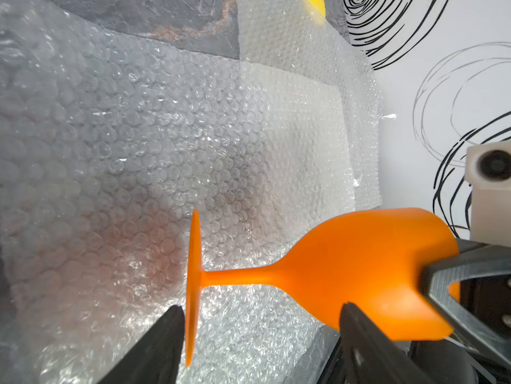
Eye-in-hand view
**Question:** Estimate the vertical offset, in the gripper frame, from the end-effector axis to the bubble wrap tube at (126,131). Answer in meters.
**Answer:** You'd move 0.051m up.

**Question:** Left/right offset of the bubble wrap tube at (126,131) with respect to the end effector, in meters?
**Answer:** Close to 0.082m to the left.

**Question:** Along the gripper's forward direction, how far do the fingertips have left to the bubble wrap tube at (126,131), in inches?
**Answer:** About 2.9in.

